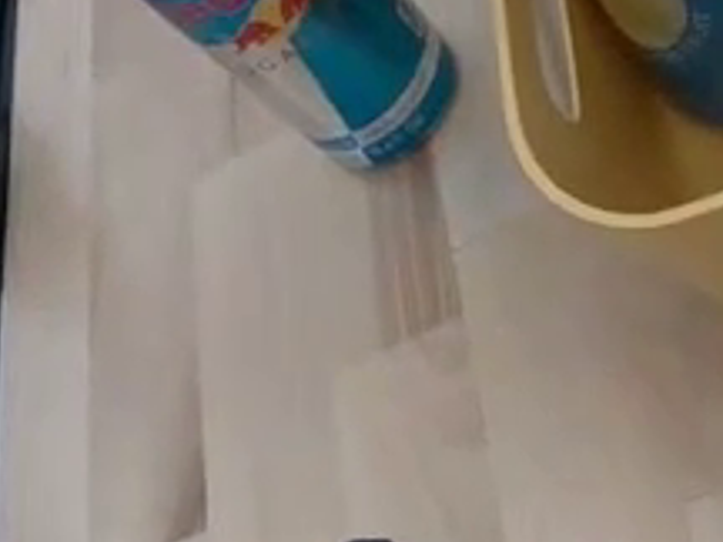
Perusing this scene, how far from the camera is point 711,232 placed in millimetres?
186

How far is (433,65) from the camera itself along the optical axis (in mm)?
336

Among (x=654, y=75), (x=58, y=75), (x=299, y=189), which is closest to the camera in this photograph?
(x=654, y=75)

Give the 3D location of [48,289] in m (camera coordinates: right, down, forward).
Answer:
(-0.109, 0.008, 0.427)

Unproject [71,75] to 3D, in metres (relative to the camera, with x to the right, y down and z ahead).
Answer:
(-0.112, -0.077, 0.482)

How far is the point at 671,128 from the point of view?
10.82 inches

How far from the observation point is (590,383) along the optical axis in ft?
0.891

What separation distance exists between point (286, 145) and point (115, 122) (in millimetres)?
94

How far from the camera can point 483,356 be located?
0.969 ft

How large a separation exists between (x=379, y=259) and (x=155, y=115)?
0.454 feet

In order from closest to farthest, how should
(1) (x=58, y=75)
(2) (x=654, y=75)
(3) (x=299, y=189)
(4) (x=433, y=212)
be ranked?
1. (2) (x=654, y=75)
2. (4) (x=433, y=212)
3. (3) (x=299, y=189)
4. (1) (x=58, y=75)

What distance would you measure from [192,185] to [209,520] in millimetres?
127

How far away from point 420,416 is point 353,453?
0.074ft

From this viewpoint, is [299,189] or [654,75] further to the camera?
[299,189]

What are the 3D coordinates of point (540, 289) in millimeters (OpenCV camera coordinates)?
(49, 5, 294)

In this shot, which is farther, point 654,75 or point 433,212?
point 433,212

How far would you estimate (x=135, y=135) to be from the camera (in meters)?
0.437

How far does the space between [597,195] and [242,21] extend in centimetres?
11.8

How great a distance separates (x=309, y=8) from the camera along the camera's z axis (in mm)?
301

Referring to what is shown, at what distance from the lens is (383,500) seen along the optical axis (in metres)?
0.294

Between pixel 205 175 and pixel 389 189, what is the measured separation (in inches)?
3.27

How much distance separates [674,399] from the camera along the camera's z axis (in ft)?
0.835
